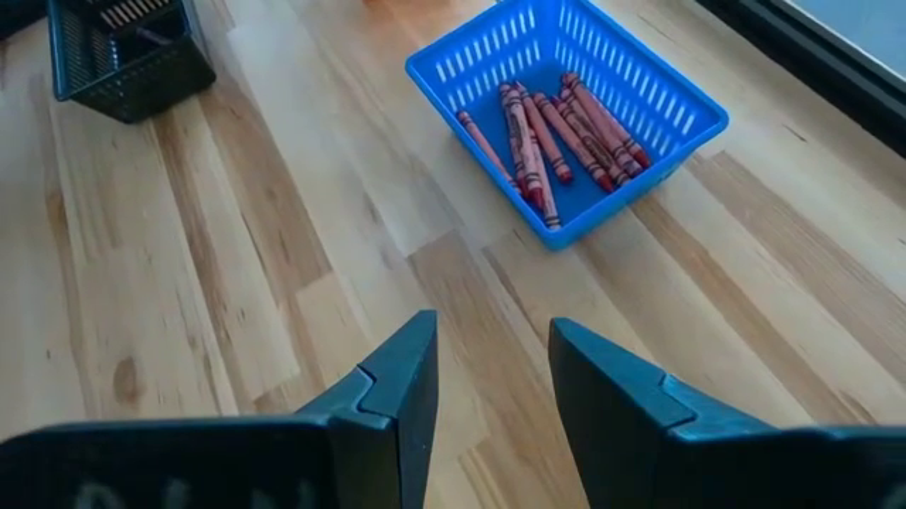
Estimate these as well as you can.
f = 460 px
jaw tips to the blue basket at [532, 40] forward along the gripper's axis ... 248 millimeters
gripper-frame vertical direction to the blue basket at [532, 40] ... up
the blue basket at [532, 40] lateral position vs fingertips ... right: 36 millimeters
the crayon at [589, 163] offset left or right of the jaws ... right: 68 millimeters
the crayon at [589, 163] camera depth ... 285 millimeters
